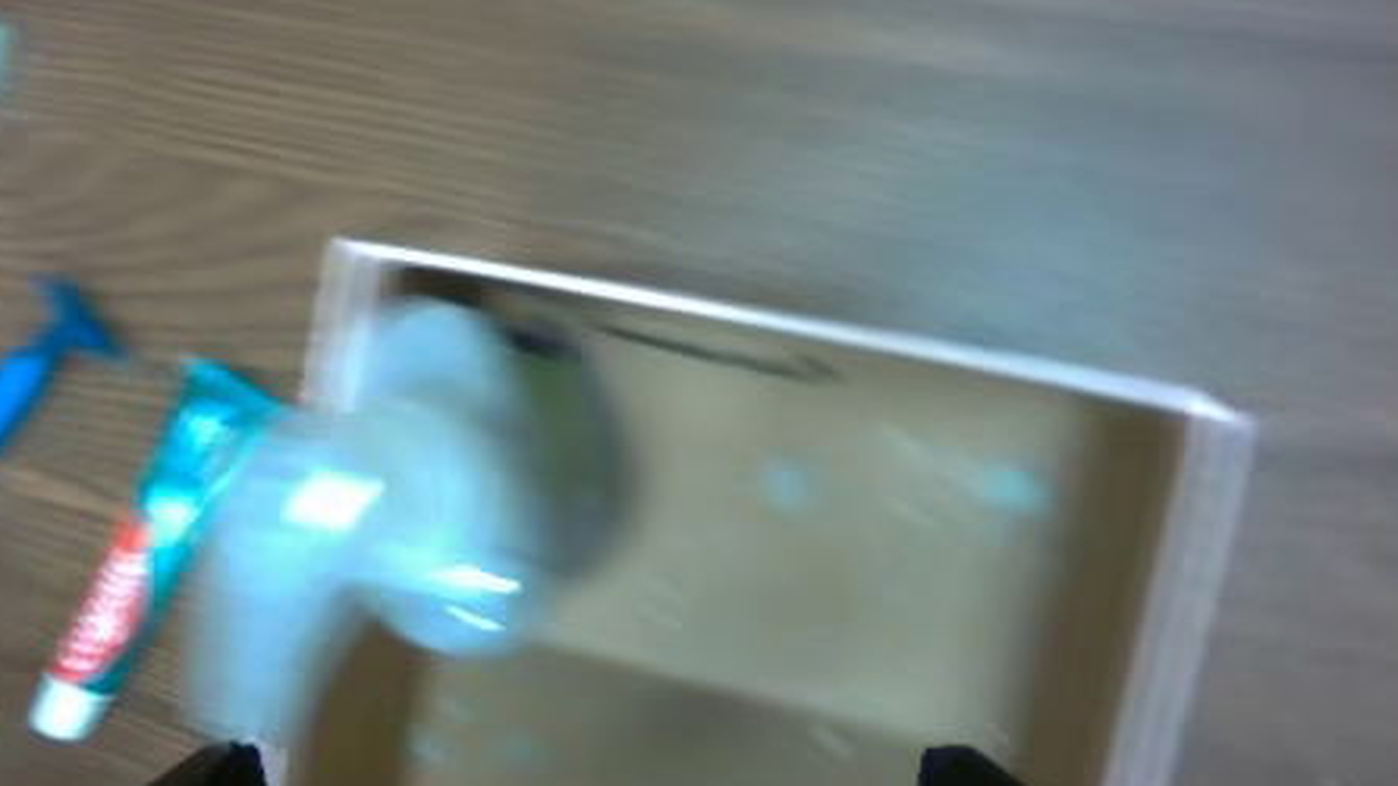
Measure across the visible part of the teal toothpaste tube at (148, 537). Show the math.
Physical size ≈ 14.5 cm
Opposite edges: (40, 730), (238, 379)
Apparent size = √((238 - 40)² + (730 - 379)²) = 403 px
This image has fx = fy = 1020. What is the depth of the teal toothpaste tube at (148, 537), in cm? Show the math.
Depth = focal length × physical size / apparent size = 1020 × 14.5 / 403 = 36.7 cm
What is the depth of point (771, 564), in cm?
31.5
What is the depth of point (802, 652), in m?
0.31
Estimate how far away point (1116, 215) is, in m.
0.29
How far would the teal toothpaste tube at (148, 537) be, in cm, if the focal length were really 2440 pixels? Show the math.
Depth = focal length × physical size / apparent size = 2440 × 14.5 / 403 = 87.8 cm
